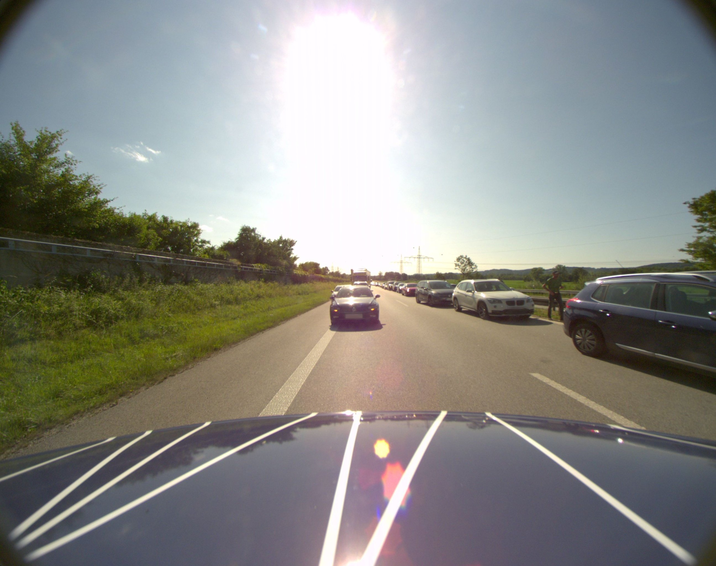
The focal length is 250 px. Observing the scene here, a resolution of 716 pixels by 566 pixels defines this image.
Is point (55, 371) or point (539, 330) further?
point (539, 330)

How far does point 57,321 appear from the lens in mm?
6060

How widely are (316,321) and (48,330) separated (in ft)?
25.5

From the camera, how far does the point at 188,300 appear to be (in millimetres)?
10728

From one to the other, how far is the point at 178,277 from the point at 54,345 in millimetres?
6451

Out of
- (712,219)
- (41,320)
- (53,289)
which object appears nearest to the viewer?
(41,320)

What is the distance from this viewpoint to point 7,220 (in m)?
6.97

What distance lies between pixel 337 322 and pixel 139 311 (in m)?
6.43

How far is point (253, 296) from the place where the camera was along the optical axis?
16.3 meters

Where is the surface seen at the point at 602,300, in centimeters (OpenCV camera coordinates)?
(446, 27, 462)

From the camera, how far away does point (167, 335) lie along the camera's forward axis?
7.94 metres

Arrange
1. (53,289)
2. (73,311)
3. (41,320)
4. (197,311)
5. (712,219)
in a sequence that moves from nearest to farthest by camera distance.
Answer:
(41,320) < (73,311) < (53,289) < (197,311) < (712,219)

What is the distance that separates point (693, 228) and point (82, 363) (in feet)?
113

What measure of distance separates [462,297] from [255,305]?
11.7 m

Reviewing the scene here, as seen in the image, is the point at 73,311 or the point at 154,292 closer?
the point at 73,311

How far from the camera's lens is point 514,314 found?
8871mm

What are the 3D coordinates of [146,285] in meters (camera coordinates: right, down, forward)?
(-8.28, -0.02, 9.79)

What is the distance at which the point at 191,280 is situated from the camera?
1261cm

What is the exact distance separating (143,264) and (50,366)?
5890mm

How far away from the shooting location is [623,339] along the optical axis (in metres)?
4.15

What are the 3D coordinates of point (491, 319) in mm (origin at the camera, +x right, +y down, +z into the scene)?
(4890, 1264, 9342)

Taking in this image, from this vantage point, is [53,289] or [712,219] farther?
[712,219]

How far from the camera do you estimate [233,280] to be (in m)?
16.1
